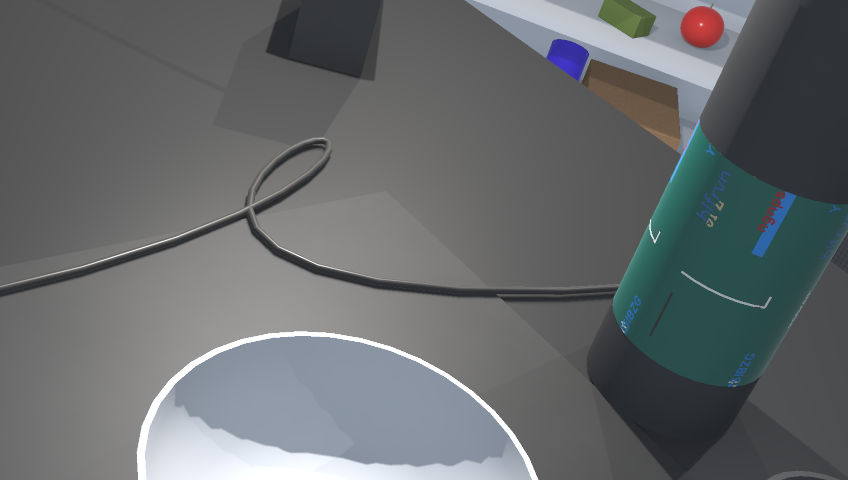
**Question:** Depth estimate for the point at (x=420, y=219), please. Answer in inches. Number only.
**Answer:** 27.4

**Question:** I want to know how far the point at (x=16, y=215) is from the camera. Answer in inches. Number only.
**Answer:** 23.1

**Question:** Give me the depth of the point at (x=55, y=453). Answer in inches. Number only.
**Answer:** 18.2

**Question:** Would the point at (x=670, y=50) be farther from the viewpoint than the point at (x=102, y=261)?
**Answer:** Yes

